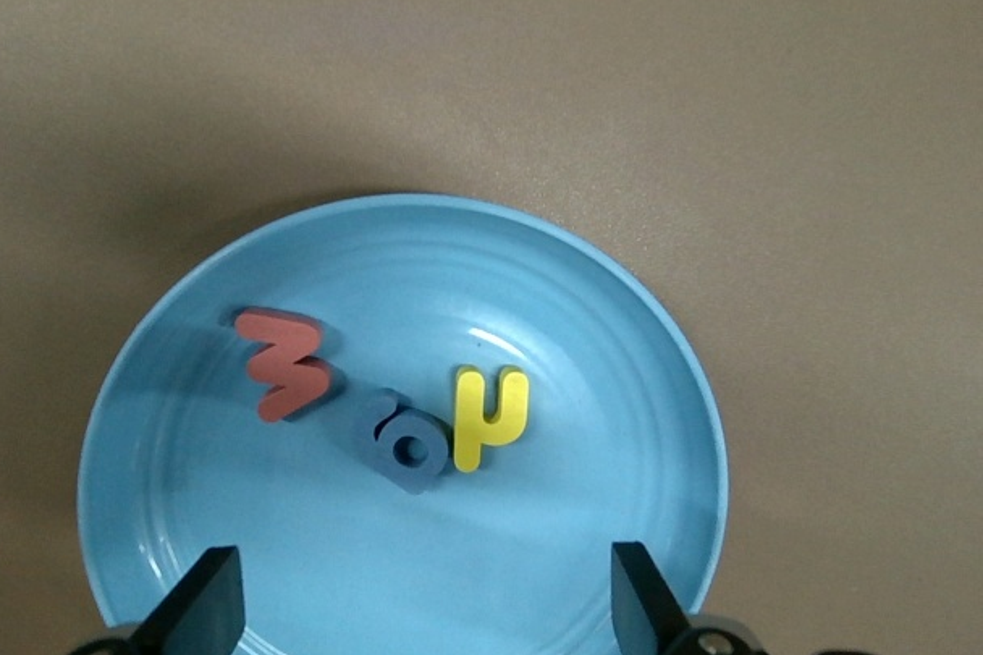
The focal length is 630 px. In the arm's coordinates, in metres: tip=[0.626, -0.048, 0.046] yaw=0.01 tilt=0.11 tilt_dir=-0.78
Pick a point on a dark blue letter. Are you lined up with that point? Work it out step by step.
Dark blue letter: pixel (401, 445)
Where the gripper would land: (425, 485)
Gap right in the image: about -0.008 m
Gap up in the image: about 0.012 m
Image right, in the arm's axes = (cos(yaw), sin(yaw)) = (cos(0.01), sin(0.01)) = (1.000, 0.010)
Image up, in the arm's axes = (-sin(yaw), cos(yaw)) = (-0.010, 1.000)
Move = gap right * image right + gap up * image up = -0.008 * (1.000, 0.010) + 0.012 * (-0.010, 1.000) = (-0.008, 0.012) m
New position = tip + move = (0.626, -0.048) + (-0.008, 0.012) = (0.618, -0.036) m
Distance to move = sqrt((-0.008)^2 + 0.012^2) = 0.014 m
Lined up (within 0.02 m)? 0.014 < 0.02, so yes
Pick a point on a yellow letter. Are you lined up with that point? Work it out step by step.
Yellow letter: pixel (469, 429)
Where the gripper would land: (425, 485)
Gap right in the image: about 0.014 m
Gap up in the image: about 0.019 m
Image right, in the arm's axes = (cos(yaw), sin(yaw)) = (cos(0.01), sin(0.01)) = (1.000, 0.010)
Image up, in the arm's axes = (-sin(yaw), cos(yaw)) = (-0.010, 1.000)
Move = gap right * image right + gap up * image up = 0.014 * (1.000, 0.010) + 0.019 * (-0.010, 1.000) = (0.014, 0.019) m
New position = tip + move = (0.626, -0.048) + (0.014, 0.019) = (0.640, -0.029) m
Distance to move = sqrt(0.014^2 + 0.019^2) = 0.024 m
Lined up (within 0.02 m)? 0.024 >= 0.02, so no
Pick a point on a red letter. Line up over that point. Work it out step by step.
Red letter: pixel (282, 364)
Where the gripper would land: (425, 485)
Gap right in the image: about -0.043 m
Gap up in the image: about 0.041 m
Image right, in the arm's axes = (cos(yaw), sin(yaw)) = (cos(0.01), sin(0.01)) = (1.000, 0.010)
Image up, in the arm's axes = (-sin(yaw), cos(yaw)) = (-0.010, 1.000)
Move = gap right * image right + gap up * image up = -0.043 * (1.000, 0.010) + 0.041 * (-0.010, 1.000) = (-0.043, 0.041) m
New position = tip + move = (0.626, -0.048) + (-0.043, 0.041) = (0.583, -0.007) m
Distance to move = sqrt((-0.043)^2 + 0.041^2) = 0.059 m
Lined up before moving (within 0.02 m)? 0.059 >= 0.02, so no
